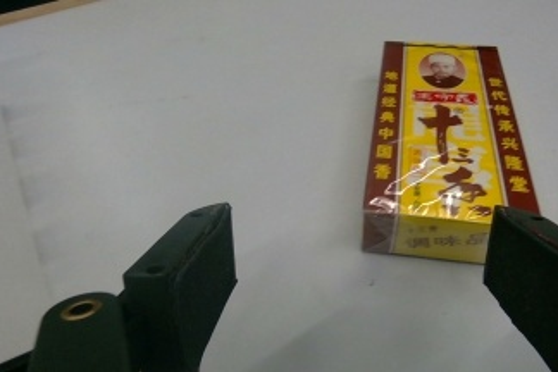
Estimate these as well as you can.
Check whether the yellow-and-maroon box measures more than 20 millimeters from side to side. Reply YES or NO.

YES.

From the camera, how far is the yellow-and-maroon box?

135 millimeters.

